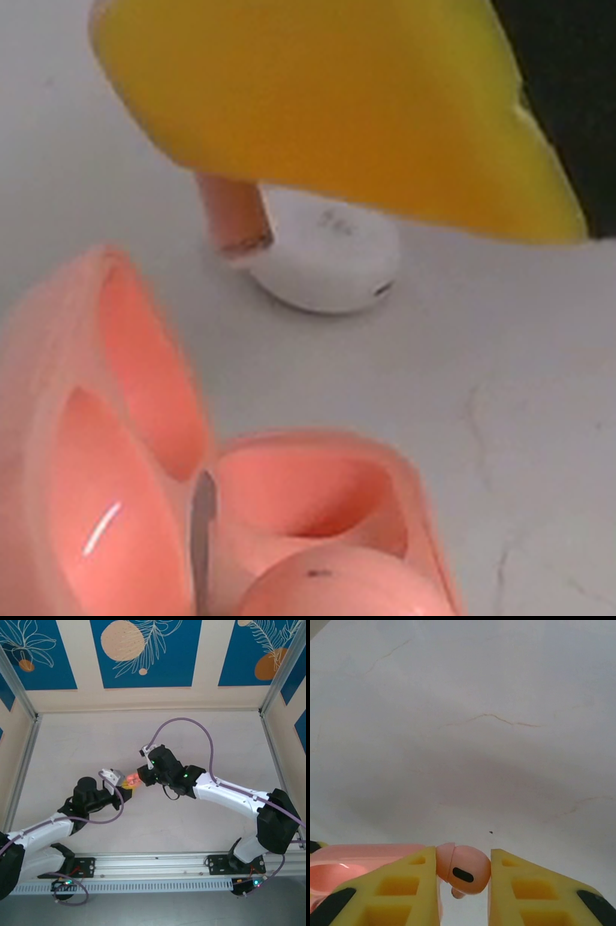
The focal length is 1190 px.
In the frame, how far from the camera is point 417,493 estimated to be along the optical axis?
0.337 ft

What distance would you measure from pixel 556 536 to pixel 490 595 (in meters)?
0.031

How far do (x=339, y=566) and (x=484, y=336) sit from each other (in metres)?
0.305

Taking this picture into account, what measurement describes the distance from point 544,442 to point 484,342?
42 millimetres

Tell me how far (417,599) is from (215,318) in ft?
0.929

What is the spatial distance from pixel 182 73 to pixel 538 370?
285 mm

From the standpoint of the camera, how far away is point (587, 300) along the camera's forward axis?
395 mm

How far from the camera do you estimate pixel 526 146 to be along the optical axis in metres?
0.077

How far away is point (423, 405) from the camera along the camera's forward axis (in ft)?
1.115

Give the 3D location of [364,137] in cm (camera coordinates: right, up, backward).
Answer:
(0.4, 1.2, -8.4)

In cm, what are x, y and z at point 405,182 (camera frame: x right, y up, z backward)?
(0.7, 0.9, -8.4)

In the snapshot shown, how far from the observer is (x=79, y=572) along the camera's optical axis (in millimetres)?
68

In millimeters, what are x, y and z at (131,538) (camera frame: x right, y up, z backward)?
(-11, -15, -76)

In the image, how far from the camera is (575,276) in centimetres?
40.4

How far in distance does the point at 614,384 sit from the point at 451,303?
57 millimetres

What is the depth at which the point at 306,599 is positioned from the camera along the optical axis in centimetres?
6.8

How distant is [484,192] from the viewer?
80 mm

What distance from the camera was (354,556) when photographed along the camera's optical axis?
71mm
